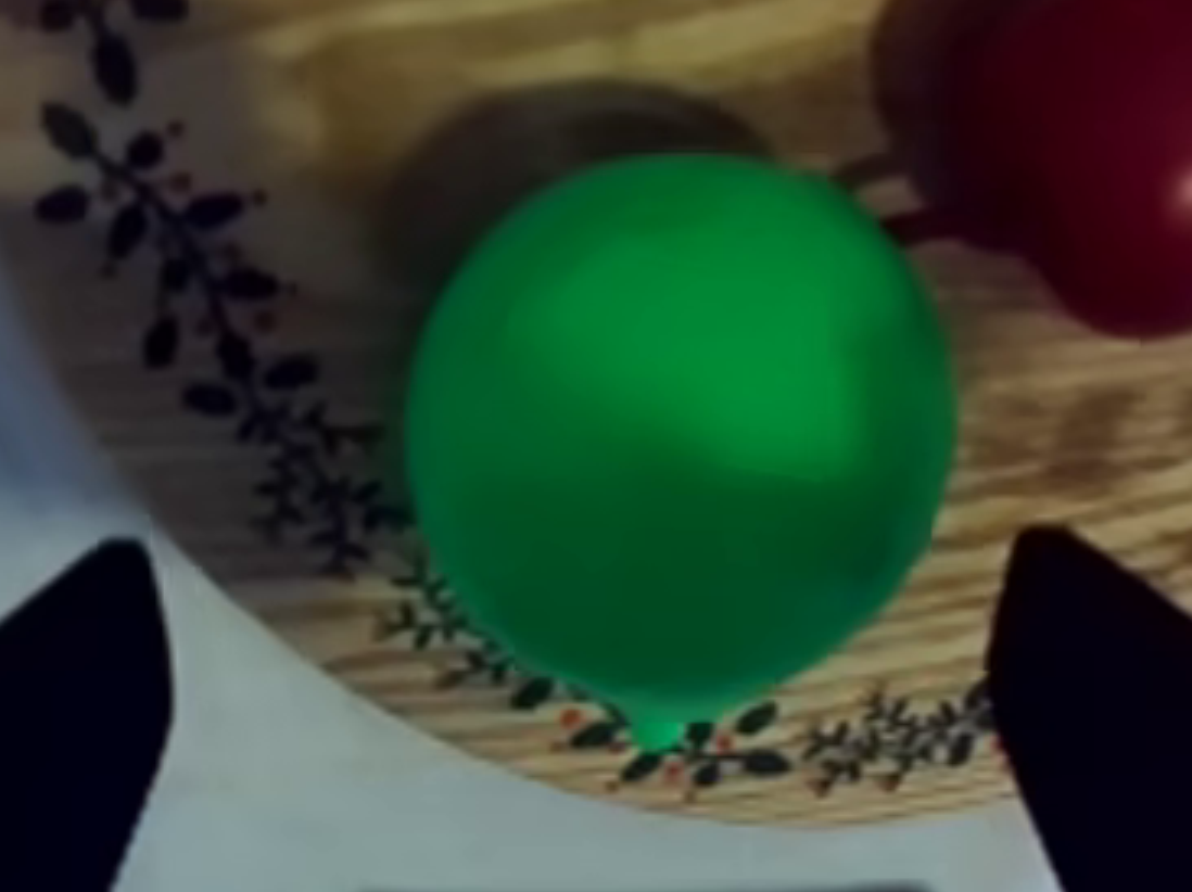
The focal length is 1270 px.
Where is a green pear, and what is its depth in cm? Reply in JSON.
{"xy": [679, 447], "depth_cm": 14.2}
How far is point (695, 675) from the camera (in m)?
0.155
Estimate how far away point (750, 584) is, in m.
0.148
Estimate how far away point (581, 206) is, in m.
0.147
